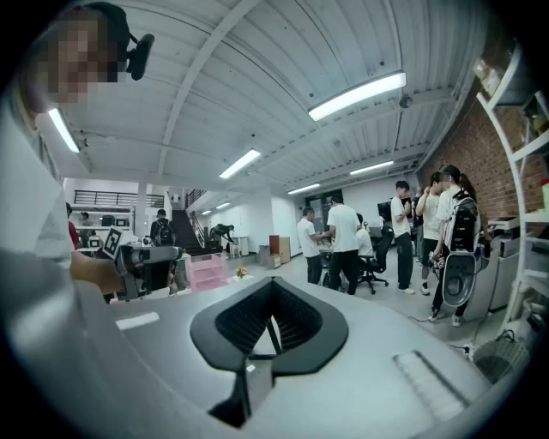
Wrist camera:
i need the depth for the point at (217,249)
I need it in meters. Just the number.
2.66
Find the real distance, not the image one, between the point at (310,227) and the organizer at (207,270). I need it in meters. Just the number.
1.64
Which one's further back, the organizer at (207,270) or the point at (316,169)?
point at (316,169)
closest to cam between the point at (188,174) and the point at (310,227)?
point at (310,227)
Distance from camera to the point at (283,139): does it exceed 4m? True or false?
False.
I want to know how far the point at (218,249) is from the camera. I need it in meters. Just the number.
2.69
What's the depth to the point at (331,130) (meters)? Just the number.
1.89
